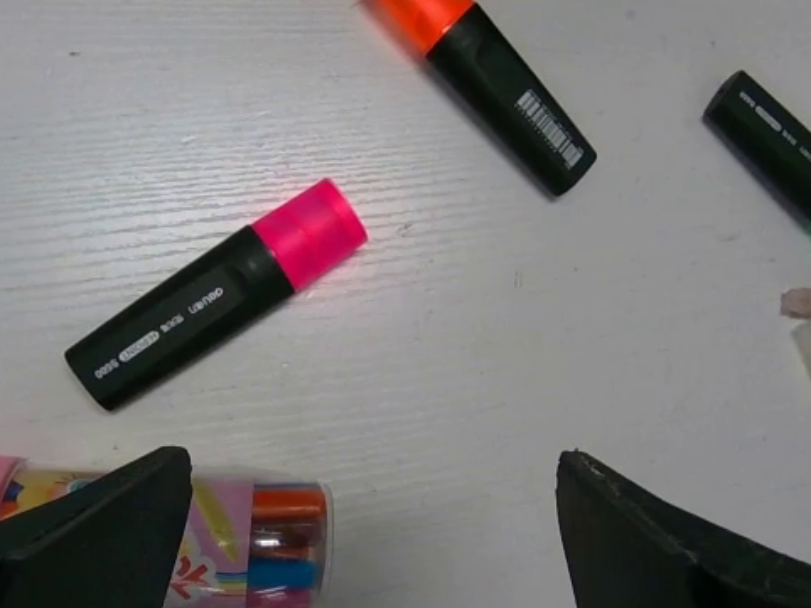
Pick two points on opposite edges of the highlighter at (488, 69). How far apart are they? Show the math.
True span: about 2.5 cm
Endpoints: (459, 94), (513, 49)
Span in pixels = sqrt((513 - 459)^2 + (94 - 49)^2) = 70 px
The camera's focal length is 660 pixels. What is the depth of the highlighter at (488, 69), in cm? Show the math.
Distance = focal length * true span / span in pixels = 660 * 2.5 / 70 = 23.6 cm
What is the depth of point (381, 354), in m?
0.24
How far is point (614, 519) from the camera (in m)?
0.11
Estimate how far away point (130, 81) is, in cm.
21.9
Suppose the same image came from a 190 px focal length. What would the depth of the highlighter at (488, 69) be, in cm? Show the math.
Distance = focal length * true span / span in pixels = 190 * 2.5 / 70 = 6.8 cm
